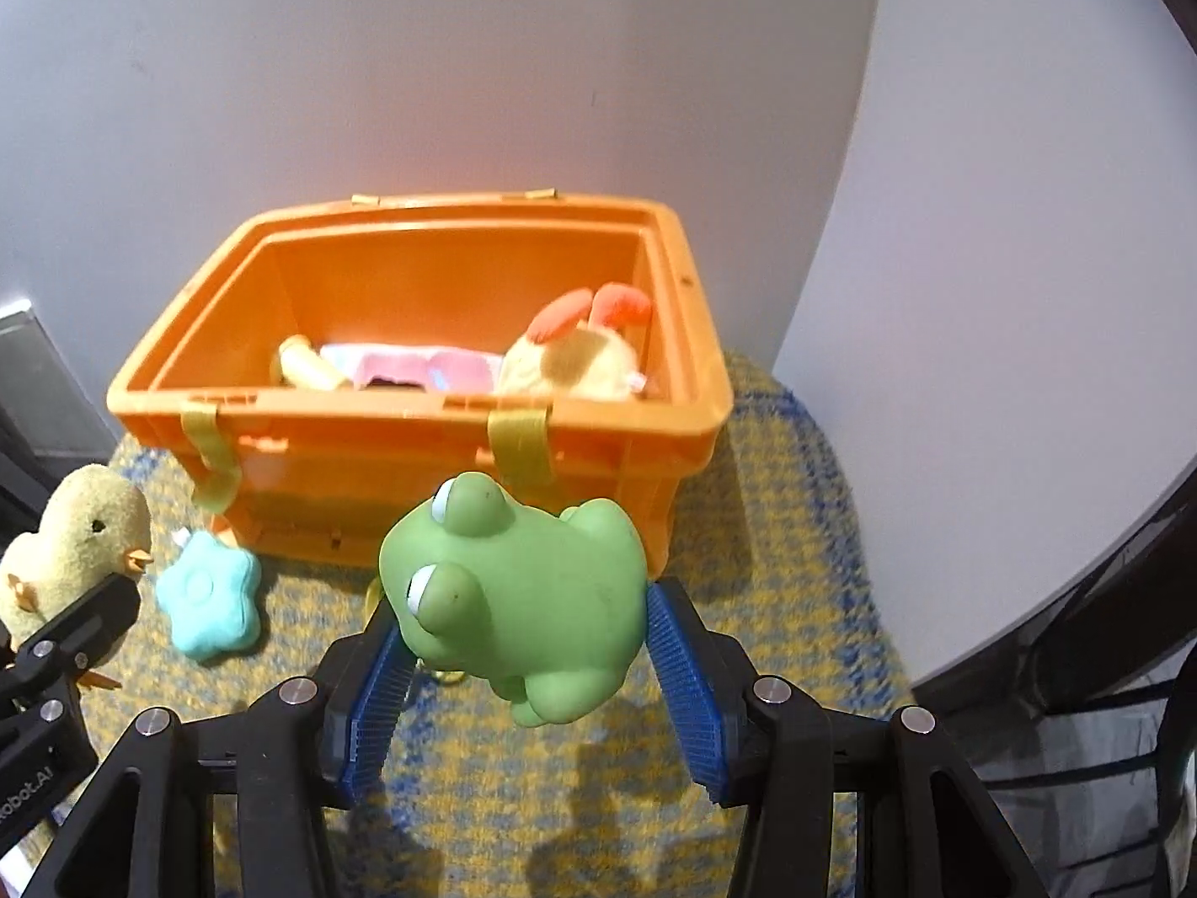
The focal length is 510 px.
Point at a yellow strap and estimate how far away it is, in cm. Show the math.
Pixel: (518, 435)
Opposite edges: (491, 451), (548, 446)
Size in pixels = √((548 − 491)² + (451 − 446)²) = 57 px
Physical size ≈ 2.0 cm
Distance = focal length × physical size / size in pixels = 510 × 2.0 / 57 = 17.9 cm
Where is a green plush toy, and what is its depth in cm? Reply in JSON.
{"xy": [504, 591], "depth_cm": 9.3}
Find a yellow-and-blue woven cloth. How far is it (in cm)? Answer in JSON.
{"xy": [574, 850], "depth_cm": 19.0}
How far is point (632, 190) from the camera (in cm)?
35.0
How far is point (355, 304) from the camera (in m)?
0.35
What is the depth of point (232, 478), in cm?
22.3
